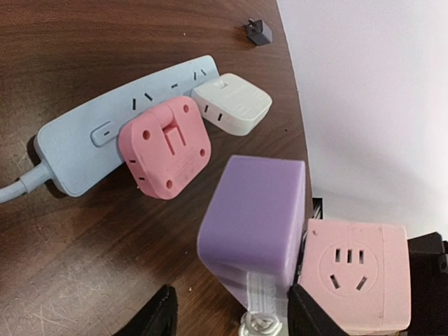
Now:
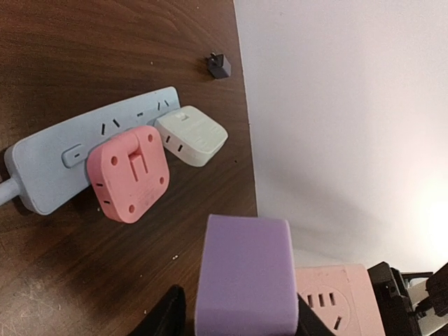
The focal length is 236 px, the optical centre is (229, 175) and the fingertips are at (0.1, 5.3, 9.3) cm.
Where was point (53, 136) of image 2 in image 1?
[79, 117]
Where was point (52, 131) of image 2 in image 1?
[77, 112]
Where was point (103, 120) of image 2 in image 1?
[133, 95]
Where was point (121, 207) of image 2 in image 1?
[157, 183]
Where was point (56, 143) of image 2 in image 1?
[83, 123]
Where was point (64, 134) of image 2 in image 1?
[91, 113]
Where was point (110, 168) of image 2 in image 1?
[142, 143]
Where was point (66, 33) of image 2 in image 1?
[86, 15]
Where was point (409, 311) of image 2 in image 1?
out of view
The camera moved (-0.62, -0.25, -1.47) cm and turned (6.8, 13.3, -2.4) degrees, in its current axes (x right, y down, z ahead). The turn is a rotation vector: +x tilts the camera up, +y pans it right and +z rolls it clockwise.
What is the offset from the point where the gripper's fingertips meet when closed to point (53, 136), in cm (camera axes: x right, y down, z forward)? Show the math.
Same point in image 1: (79, 117)
Lens distortion: too large to triangulate
Estimated depth ≈ 10.7 cm
Right of the camera ≈ -10.0 cm
Down from the camera ≈ -2.2 cm
Offset = (right, down, depth) - fingertips = (-10.0, -2.2, 10.7) - (0.1, 5.3, 9.3) = (-10.1, -7.5, 1.4) cm
Between the fingers? no
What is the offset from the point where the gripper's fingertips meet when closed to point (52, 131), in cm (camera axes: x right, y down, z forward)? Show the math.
Same point in image 1: (77, 112)
Lens distortion: too large to triangulate
Estimated depth ≈ 10.6 cm
Right of the camera ≈ -10.1 cm
Down from the camera ≈ -2.4 cm
Offset = (right, down, depth) - fingertips = (-10.1, -2.4, 10.6) - (0.1, 5.3, 9.3) = (-10.2, -7.7, 1.3) cm
Between the fingers? no
